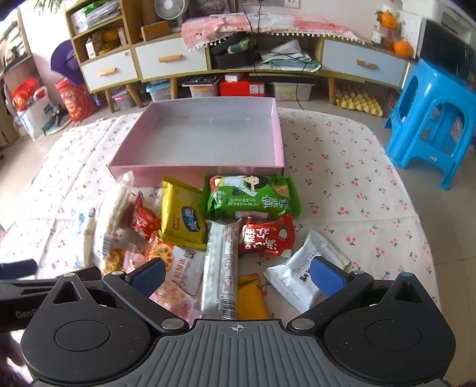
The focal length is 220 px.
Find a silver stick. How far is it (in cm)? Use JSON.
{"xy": [222, 265], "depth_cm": 21.5}
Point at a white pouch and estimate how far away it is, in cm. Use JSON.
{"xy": [303, 274], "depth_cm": 21.9}
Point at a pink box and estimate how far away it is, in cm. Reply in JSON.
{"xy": [269, 142], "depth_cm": 37.1}
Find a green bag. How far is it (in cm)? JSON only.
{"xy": [251, 194], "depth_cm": 25.2}
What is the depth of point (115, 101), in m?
1.14
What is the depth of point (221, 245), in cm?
22.9
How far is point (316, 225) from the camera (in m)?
0.27
